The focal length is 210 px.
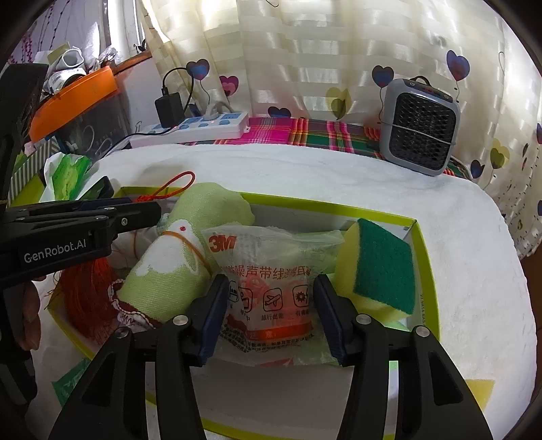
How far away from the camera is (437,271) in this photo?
138 mm

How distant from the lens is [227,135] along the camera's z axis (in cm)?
32.4

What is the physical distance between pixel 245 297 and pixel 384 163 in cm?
26.7

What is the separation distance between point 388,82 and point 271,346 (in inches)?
16.31

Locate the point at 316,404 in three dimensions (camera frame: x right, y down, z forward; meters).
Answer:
(0.028, 0.102, 0.086)

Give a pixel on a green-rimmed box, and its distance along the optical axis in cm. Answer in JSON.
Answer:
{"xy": [417, 237], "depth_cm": 12.5}

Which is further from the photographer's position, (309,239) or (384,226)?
(384,226)

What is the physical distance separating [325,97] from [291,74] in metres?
0.080

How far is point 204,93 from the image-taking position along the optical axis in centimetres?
34.6

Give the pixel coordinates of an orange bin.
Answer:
[75, 98]

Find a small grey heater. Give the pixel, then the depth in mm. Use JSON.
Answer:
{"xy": [420, 125], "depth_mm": 200}

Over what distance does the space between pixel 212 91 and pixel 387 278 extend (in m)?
0.428

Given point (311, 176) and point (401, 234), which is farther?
point (311, 176)

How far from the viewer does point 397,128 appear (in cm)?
22.1

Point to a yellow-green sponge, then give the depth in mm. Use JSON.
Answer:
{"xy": [379, 267], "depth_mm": 101}

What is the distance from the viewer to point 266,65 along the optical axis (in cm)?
29.4

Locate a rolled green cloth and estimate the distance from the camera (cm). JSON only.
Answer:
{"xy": [183, 267], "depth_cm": 10.1}

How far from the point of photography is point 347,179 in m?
0.227

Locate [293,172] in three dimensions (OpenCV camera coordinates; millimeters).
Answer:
(28, -64, 234)

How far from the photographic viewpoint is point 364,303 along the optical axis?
0.092 metres

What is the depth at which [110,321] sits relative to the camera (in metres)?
0.115

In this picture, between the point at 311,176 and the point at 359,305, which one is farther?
the point at 311,176
